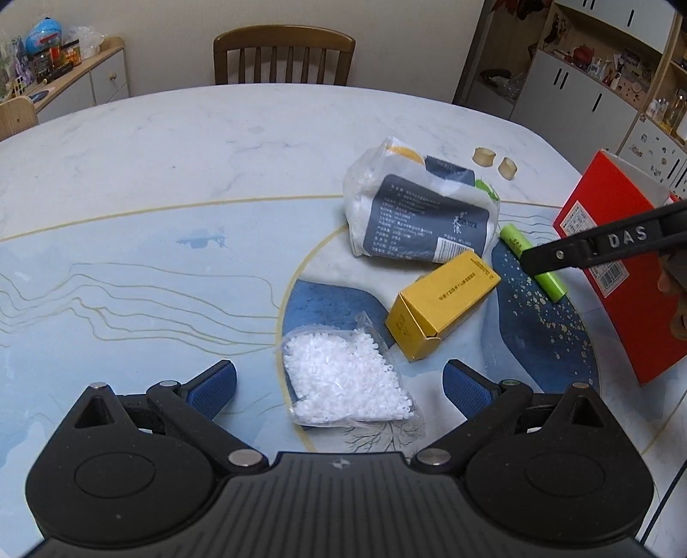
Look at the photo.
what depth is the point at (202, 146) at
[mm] 289 mm.
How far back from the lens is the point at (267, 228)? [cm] 22.7 cm.
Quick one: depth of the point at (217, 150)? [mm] 286 mm.
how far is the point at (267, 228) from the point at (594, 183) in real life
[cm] 31.3 cm.
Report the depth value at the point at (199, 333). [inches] 6.7 in.
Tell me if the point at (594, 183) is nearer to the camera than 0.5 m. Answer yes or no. Yes.
